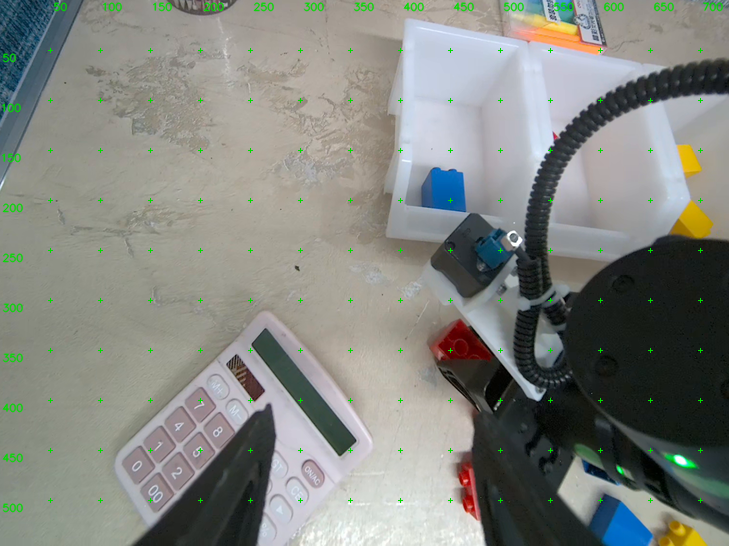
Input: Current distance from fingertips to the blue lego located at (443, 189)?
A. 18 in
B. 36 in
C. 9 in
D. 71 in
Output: C
